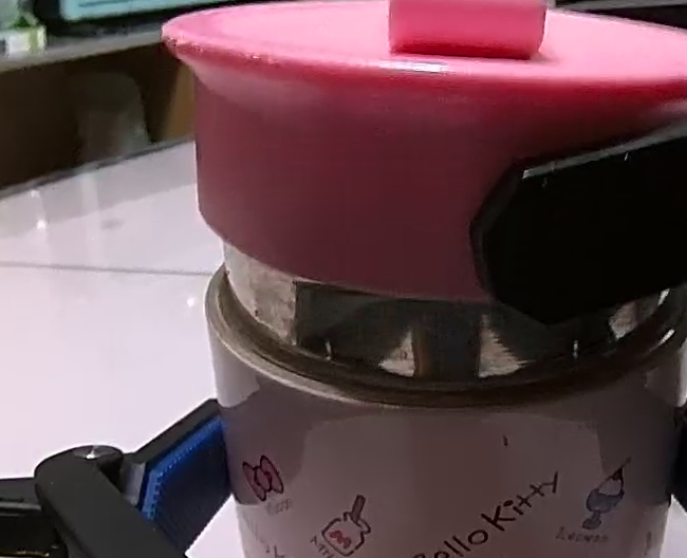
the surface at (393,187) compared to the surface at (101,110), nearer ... The surface at (393,187).
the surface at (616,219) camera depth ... 8.4 centimeters.
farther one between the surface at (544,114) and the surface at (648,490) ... The surface at (648,490).
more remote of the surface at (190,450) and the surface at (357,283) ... The surface at (190,450).
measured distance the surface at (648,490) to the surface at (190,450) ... 6.8 centimeters.
